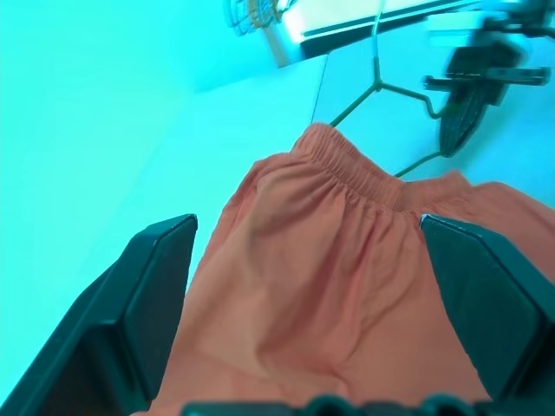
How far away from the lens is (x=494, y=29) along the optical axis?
28.3 cm

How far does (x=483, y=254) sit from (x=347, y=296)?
22.6 centimetres

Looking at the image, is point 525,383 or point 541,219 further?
point 541,219

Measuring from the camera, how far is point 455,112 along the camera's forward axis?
318 millimetres

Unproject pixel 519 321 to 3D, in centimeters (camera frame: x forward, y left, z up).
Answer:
(6.5, -4.7, -2.2)

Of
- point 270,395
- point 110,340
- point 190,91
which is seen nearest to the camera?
point 110,340

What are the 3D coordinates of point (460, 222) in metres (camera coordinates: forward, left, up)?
(0.092, -0.050, -0.004)

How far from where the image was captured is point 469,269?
81 millimetres

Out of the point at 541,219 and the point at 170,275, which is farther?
the point at 541,219

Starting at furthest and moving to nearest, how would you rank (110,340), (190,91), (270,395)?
(190,91)
(270,395)
(110,340)

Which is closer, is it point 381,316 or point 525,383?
point 525,383

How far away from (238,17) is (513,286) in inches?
30.00

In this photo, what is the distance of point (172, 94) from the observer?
859 mm

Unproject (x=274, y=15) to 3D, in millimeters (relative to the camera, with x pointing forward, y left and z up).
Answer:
(702, 5, 400)

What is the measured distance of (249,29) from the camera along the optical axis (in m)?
0.723

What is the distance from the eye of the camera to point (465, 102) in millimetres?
311

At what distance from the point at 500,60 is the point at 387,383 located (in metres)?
0.285

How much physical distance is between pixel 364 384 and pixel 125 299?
252mm

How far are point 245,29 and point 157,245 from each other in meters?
0.757

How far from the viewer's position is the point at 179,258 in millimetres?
88

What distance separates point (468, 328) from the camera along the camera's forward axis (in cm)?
8.2

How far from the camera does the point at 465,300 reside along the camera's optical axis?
8.3cm

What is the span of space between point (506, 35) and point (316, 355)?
31.1cm
